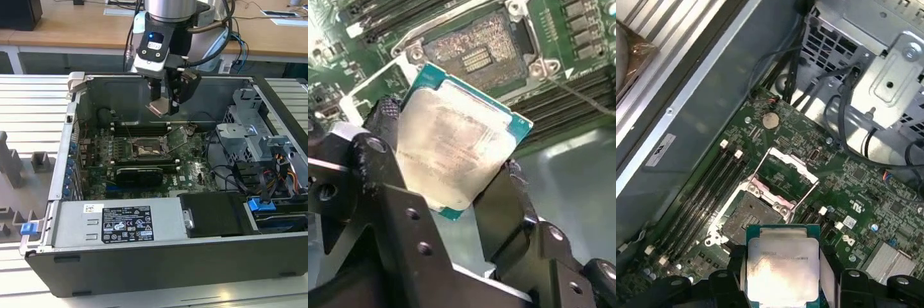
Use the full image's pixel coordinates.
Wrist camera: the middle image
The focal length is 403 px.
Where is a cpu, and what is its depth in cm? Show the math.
Position in the image: (455, 141)
Edges: (402, 101), (495, 176)
Apparent span = sqrt((495 - 402)^2 + (176 - 101)^2) = 119 px
Physical span ≈ 4.4 cm
Depth = focal length * physical span / apparent span = 403 * 4.4 / 119 = 14.9 cm
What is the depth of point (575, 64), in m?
0.279
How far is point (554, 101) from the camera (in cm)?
29.3
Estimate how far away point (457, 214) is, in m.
0.160
